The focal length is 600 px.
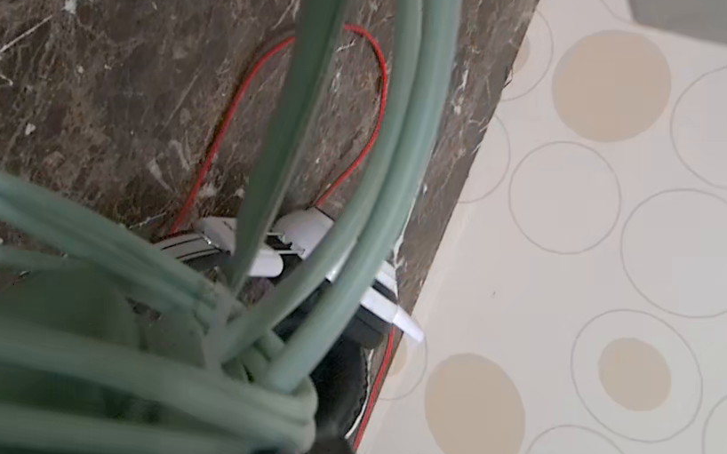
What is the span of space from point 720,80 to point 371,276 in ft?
1.830

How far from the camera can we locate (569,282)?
617 millimetres

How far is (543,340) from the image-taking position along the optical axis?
0.628m

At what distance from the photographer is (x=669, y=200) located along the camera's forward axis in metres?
0.578

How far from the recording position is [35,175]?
26.2cm

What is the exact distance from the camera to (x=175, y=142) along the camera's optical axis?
32.0cm

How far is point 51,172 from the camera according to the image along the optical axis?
268mm

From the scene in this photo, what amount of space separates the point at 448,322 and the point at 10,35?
531mm

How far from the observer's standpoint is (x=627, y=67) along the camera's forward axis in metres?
0.594

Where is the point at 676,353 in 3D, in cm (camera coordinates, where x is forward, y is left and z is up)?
(57.4, -26.6, -9.6)

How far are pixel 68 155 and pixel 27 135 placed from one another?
0.023m

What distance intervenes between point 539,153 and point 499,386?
8.77 inches

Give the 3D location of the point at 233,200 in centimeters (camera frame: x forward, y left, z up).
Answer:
(37.7, 8.5, 1.8)

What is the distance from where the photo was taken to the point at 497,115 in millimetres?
652

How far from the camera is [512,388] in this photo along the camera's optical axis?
25.23 inches

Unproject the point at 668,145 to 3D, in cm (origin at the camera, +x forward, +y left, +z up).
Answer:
(57.8, -27.6, 7.5)
